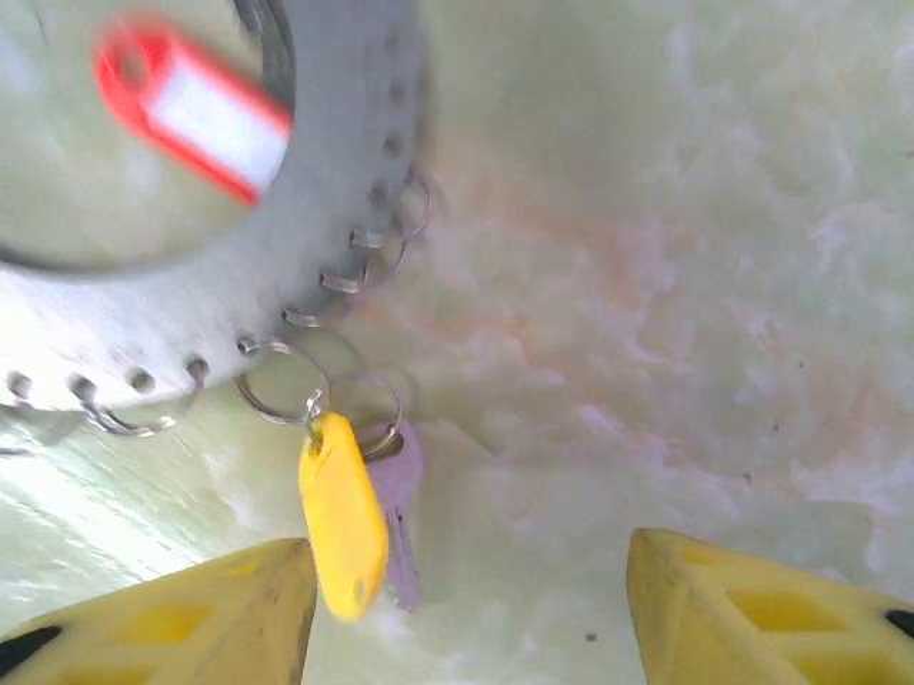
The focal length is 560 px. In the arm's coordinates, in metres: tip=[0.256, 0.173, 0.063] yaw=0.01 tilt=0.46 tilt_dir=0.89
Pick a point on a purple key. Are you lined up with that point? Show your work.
Purple key: pixel (406, 528)
Where the gripper would land: (404, 467)
Error right in the picture ~ 0.000 m
Error up in the picture ~ -0.017 m
Picture right, in the arm's axes = (cos(yaw), sin(yaw)) = (cos(0.01), sin(0.01)) = (1.000, 0.010)
Picture up, in the arm's axes = (-sin(yaw), cos(yaw)) = (-0.010, 1.000)
Move = error right * picture right + error up * picture up = 0.000 * (1.000, 0.010) + (-0.017) * (-0.010, 1.000) = (0.000, -0.017) m
Target = tip + move = (0.256, 0.173) + (0.000, -0.017) = (0.256, 0.156) m
Length of the move = sqrt(0.000**2 + (-0.017)**2) = 0.017 m
Lined up (within 0.02 m)? 0.017 < 0.02, so yes
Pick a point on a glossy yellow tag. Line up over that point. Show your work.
Glossy yellow tag: pixel (343, 514)
Where the gripper would land: (404, 467)
Error right in the picture ~ -0.018 m
Error up in the picture ~ -0.001 m
Picture right, in the arm's axes = (cos(yaw), sin(yaw)) = (cos(0.01), sin(0.01)) = (1.000, 0.010)
Picture up, in the arm's axes = (-sin(yaw), cos(yaw)) = (-0.010, 1.000)
Move = error right * picture right + error up * picture up = -0.018 * (1.000, 0.010) + (-0.001) * (-0.010, 1.000) = (-0.018, -0.001) m
Target = tip + move = (0.256, 0.173) + (-0.018, -0.001) = (0.238, 0.172) m
Length of the move = sqrt((-0.018)**2 + (-0.001)**2) = 0.018 m
Lined up already (within 0.02 m)? 0.018 < 0.02, so yes
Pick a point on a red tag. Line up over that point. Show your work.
Red tag: pixel (193, 107)
Where the gripper would land: (404, 467)
Error right in the picture ~ -0.045 m
Error up in the picture ~ 0.086 m
Picture right, in the arm's axes = (cos(yaw), sin(yaw)) = (cos(0.01), sin(0.01)) = (1.000, 0.010)
Picture up, in the arm's axes = (-sin(yaw), cos(yaw)) = (-0.010, 1.000)
Move = error right * picture right + error up * picture up = -0.045 * (1.000, 0.010) + 0.086 * (-0.010, 1.000) = (-0.046, 0.086) m
Target = tip + move = (0.256, 0.173) + (-0.046, 0.086) = (0.210, 0.259) m
Length of the move = sqrt((-0.046)**2 + 0.086**2) = 0.098 m
Lined up already (within 0.02 m)? 0.098 >= 0.02, so no
